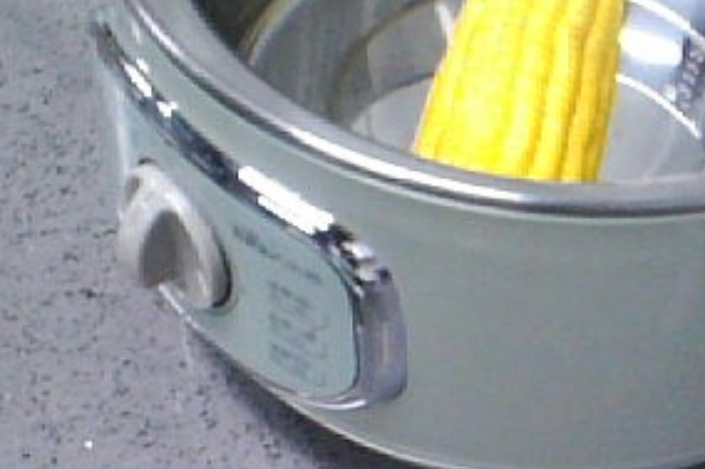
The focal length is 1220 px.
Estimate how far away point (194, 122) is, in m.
0.279
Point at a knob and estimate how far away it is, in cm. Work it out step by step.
Position in the image: (170, 244)
Edges: (124, 199), (224, 299)
Size in pixels = sqrt((224 - 124)^2 + (299 - 199)^2) = 141 px
Actual size ≈ 3.6 cm
Distance from the camera = focal length * actual size / size in pixels = 1220 * 3.6 / 141 = 31.1 cm
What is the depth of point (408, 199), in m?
0.251
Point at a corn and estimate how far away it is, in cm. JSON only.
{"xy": [527, 75], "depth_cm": 32.1}
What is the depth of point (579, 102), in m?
0.322
